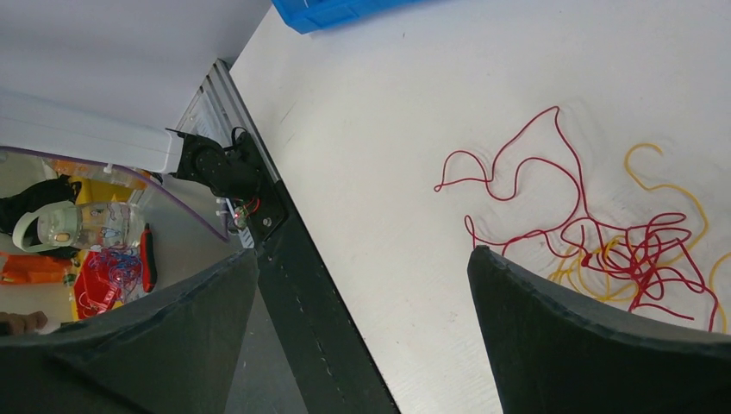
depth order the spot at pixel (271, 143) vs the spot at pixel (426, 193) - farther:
the spot at pixel (271, 143)
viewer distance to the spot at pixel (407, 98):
456 millimeters
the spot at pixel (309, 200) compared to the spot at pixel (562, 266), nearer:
the spot at pixel (562, 266)
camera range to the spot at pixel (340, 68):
532 millimeters
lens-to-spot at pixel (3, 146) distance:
376 millimeters
